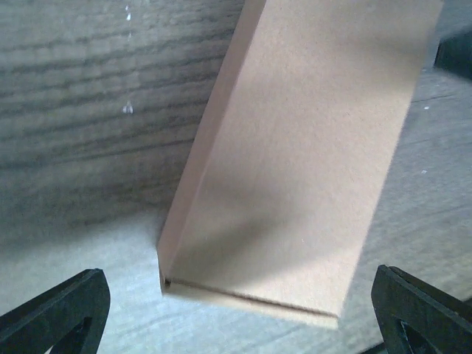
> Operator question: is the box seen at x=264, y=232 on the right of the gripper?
Yes.
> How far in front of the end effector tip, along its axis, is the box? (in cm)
3.3 centimetres.
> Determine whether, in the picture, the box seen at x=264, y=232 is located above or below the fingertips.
Above.
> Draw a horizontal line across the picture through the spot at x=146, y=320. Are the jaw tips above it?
Yes.
